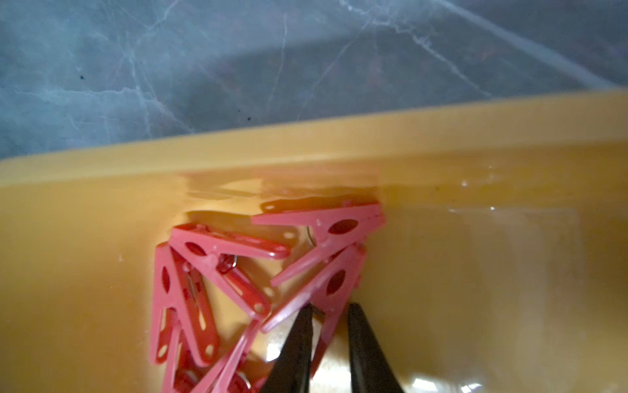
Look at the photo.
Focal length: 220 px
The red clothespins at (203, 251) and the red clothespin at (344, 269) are 65 mm apart.
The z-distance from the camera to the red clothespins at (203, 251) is 101 mm.
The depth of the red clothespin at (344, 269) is 87 mm.
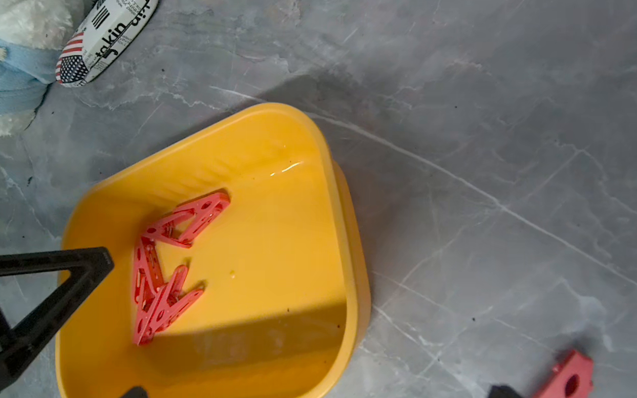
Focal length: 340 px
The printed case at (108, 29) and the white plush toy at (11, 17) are 99 mm apart.
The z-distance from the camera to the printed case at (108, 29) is 367 mm.
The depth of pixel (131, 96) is 378 mm.
